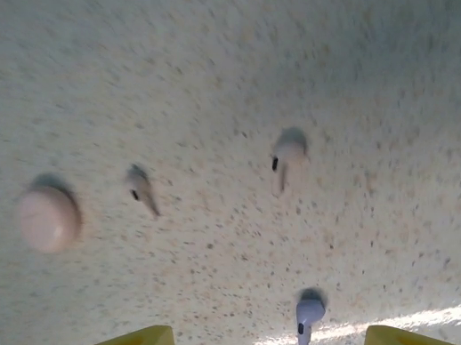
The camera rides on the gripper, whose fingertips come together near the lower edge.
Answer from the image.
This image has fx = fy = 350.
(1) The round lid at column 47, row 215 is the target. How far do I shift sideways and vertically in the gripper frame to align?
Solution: You'd move 15.3 cm left and 3.5 cm down.
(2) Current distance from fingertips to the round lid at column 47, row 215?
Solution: 21.5 cm away.
